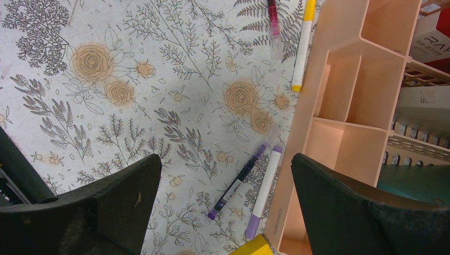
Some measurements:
The gripper must shift which way to line up with the purple pen at [274, 132], left or right? Return JSON. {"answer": "right"}
how far do the fingers have to go forward to get to the purple pen at [274, 132]
Use cm. Return JSON. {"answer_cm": 10.9}
